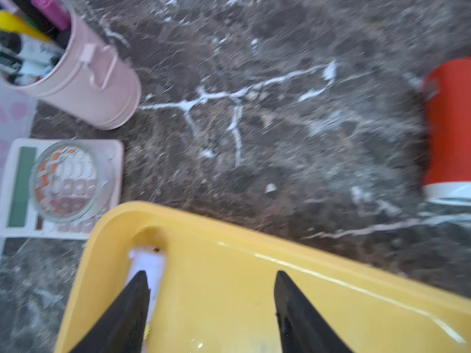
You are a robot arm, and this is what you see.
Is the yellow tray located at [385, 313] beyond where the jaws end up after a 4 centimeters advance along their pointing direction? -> yes
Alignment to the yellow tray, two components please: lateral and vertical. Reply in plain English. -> 15.8 centimeters right and 11.7 centimeters down to line up with the yellow tray.
